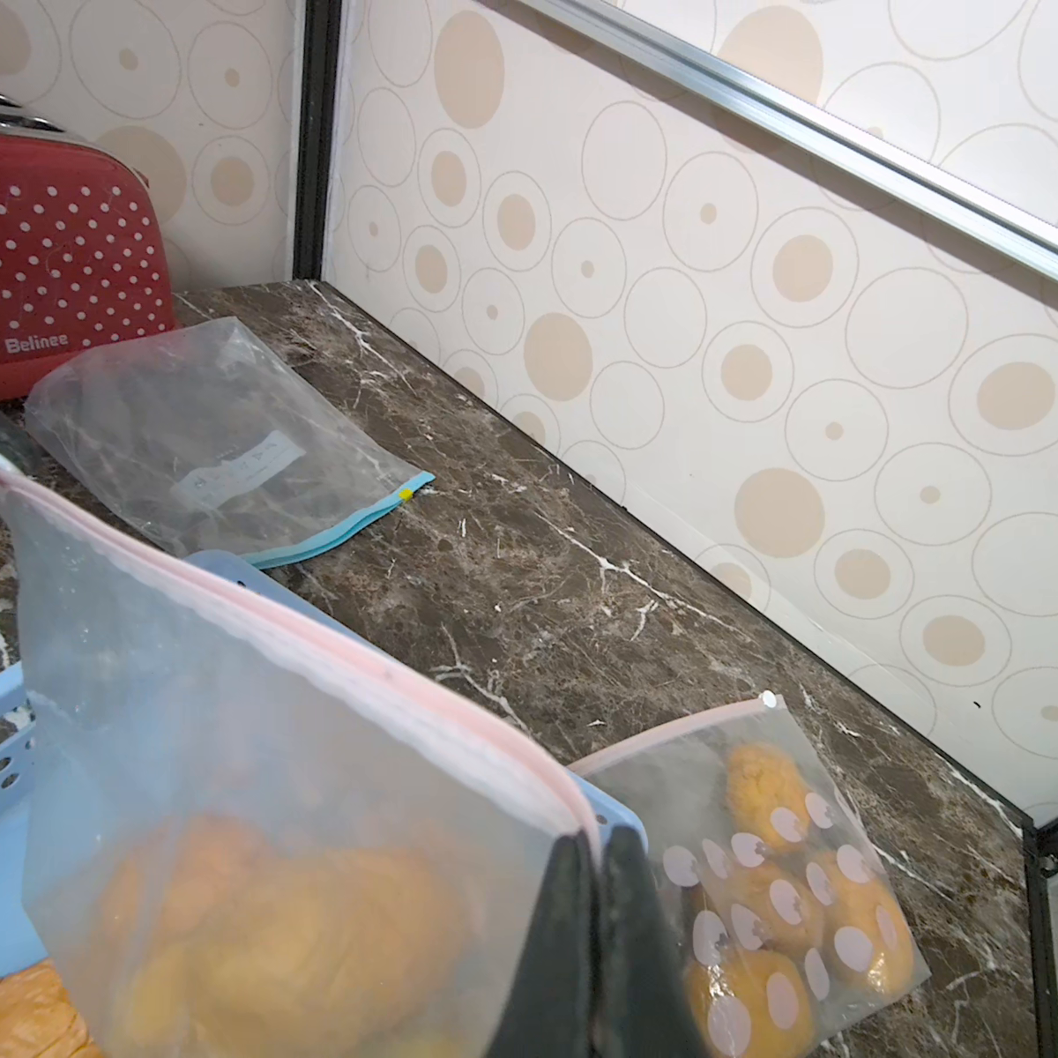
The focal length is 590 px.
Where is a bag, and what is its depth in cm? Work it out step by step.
Pixel: (178, 420)
Opposite edges: (93, 350), (336, 545)
Apparent size = sqrt((336 - 93)^2 + (545 - 350)^2) = 312 px
Actual size ≈ 26.6 cm
Distance from the camera = focal length * actual size / apparent size = 590 * 26.6 / 312 = 50.3 cm
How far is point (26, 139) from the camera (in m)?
0.45
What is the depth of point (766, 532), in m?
0.71
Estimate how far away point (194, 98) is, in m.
0.69
